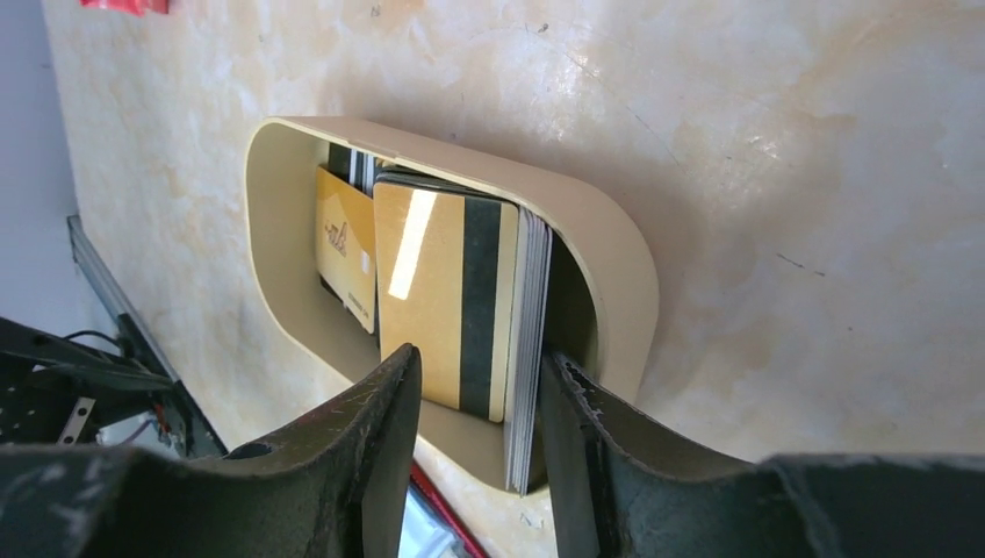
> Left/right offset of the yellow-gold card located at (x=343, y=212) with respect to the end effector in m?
0.061 to the left
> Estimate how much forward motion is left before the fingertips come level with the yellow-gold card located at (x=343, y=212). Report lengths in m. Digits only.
0.084
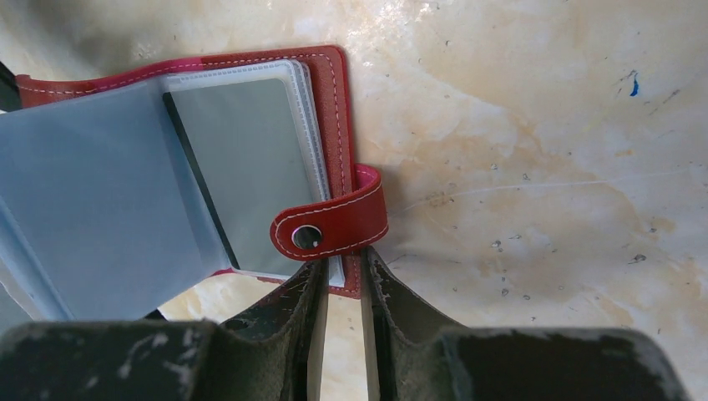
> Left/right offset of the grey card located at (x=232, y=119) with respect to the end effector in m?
0.041 to the left
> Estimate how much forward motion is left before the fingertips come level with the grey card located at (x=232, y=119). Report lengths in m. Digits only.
0.028
